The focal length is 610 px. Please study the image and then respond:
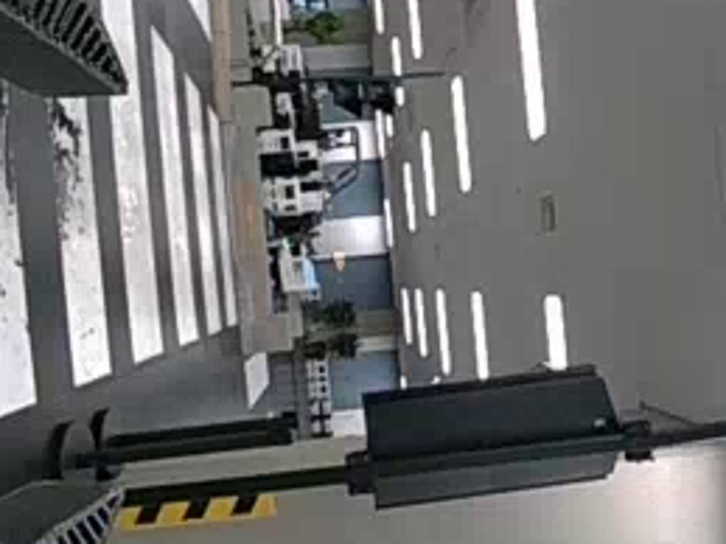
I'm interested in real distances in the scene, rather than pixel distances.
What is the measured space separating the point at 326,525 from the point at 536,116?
322.5cm

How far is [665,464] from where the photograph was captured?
2.38 metres

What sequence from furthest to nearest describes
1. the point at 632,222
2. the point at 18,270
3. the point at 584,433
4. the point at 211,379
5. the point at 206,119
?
the point at 206,119
the point at 211,379
the point at 632,222
the point at 18,270
the point at 584,433

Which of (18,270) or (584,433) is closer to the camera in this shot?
(584,433)

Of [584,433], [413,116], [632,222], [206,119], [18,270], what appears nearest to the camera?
[584,433]

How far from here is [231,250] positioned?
648.2 centimetres

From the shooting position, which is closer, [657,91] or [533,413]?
[533,413]

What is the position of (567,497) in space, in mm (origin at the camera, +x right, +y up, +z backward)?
(801, -887, -2353)

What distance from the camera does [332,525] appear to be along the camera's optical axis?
230.0 centimetres

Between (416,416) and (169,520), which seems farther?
(169,520)

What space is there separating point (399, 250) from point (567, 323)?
744.6 cm

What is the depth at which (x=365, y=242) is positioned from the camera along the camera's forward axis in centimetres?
1204.3

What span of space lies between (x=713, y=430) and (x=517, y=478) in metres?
0.54

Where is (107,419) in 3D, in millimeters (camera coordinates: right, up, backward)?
(-1118, -646, -2621)

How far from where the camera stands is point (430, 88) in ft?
25.99

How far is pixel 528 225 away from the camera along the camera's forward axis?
4760 mm

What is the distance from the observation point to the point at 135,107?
12.057 feet

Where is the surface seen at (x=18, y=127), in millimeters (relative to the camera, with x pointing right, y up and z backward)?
(-1262, 529, -2209)

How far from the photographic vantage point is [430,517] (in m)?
2.32

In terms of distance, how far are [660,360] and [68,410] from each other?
2.70 meters

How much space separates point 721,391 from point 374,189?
9909mm

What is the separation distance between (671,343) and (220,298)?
150.81 inches

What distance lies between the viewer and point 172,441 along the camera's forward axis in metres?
2.57
